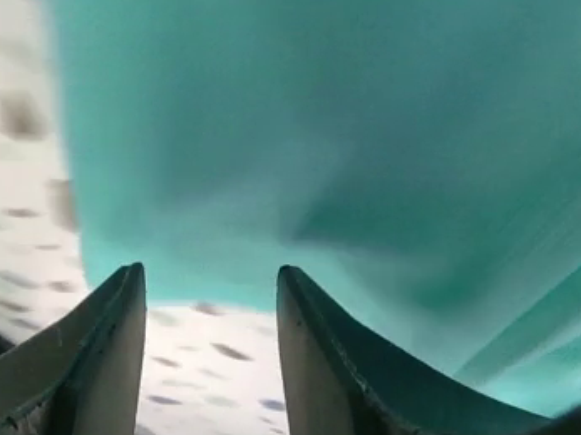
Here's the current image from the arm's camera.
> Which way is the teal cloth at pixel column 397, row 42 from the fingertips, left or right, and how far (millimetres)?
31 millimeters to the right
> How far does the arm still need to advance before the fingertips are even with the teal cloth at pixel column 397, row 42 (millimetres)?
5 millimeters
